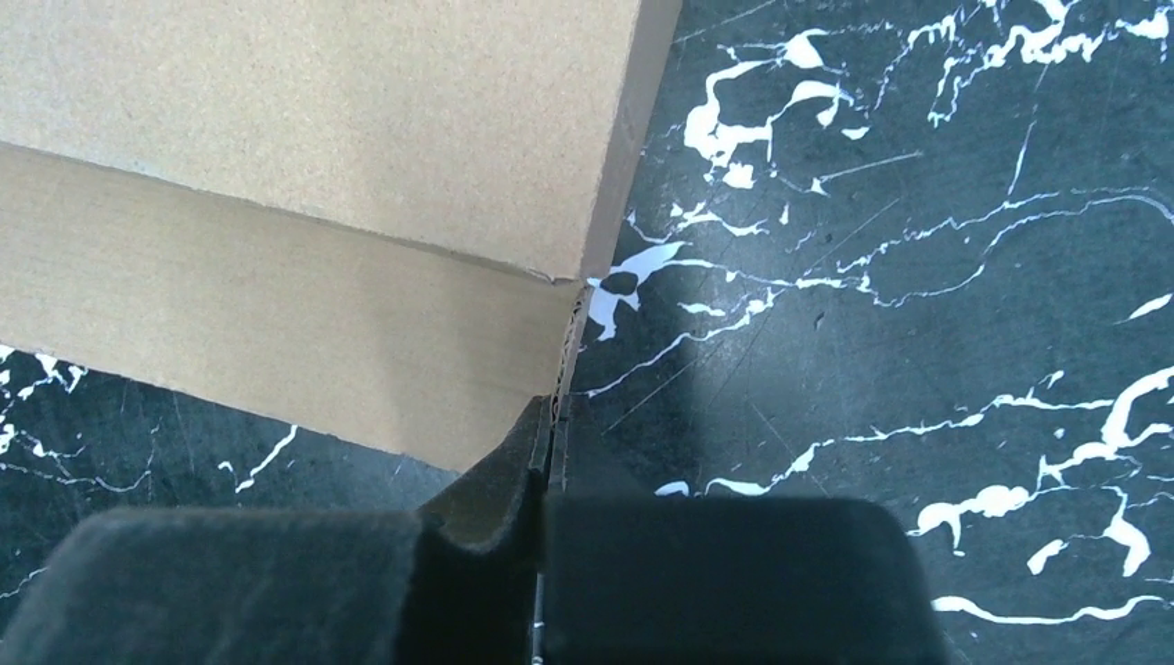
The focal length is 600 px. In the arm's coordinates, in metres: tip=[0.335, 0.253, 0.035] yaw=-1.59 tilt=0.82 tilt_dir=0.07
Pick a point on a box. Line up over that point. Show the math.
Box: at (316, 180)
Where the gripper would land: (563, 400)
Error right in the image: about -0.035 m
Error up in the image: about 0.047 m
Image right, in the arm's axes = (cos(yaw), sin(yaw)) = (cos(-1.59), sin(-1.59)) = (-0.019, -1.000)
Image up, in the arm's axes = (-sin(yaw), cos(yaw)) = (1.000, -0.019)
Move = error right * image right + error up * image up = -0.035 * (-0.019, -1.000) + 0.047 * (1.000, -0.019) = (0.048, 0.034) m
Target = tip + move = (0.335, 0.253) + (0.048, 0.034) = (0.383, 0.287) m
Length of the move = sqrt(0.048^2 + 0.034^2) = 0.059 m
Lined up before the move (within 0.02 m)? 0.059 >= 0.02, so no
